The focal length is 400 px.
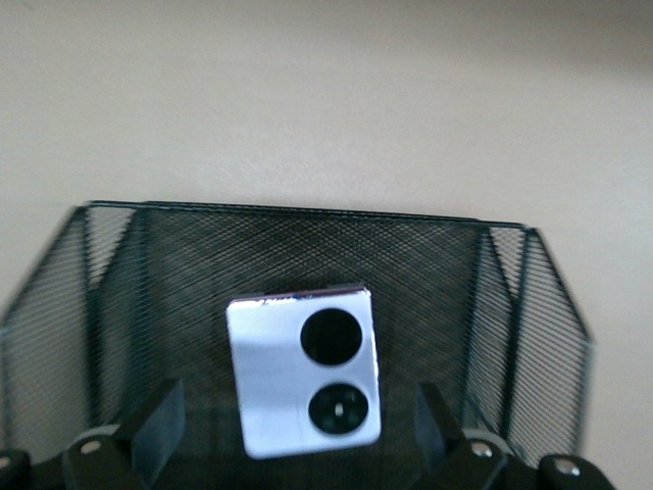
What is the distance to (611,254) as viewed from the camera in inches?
12.01

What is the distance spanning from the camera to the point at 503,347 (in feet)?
0.791

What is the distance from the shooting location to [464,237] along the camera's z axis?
0.947 feet

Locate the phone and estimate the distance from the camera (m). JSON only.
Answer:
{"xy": [303, 371], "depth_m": 0.205}

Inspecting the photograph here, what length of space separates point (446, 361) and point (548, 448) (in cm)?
10.7

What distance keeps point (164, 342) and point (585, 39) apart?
14.75 inches

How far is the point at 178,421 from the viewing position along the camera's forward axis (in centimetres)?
14.4

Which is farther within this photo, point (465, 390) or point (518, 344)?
point (465, 390)

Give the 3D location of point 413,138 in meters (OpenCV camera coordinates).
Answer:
(0.061, -0.078, 0.283)

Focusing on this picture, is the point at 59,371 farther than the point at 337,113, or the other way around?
the point at 337,113

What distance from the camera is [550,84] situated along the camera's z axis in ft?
0.940

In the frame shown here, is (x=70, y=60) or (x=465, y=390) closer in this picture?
(x=70, y=60)

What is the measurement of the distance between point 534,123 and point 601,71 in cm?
6.3

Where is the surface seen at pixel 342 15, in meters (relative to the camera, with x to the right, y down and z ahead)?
(0.009, -0.159, 0.270)

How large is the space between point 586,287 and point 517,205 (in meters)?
0.088

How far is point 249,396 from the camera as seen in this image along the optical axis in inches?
8.03

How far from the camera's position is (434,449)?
0.121 metres

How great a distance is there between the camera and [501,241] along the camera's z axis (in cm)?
25.7
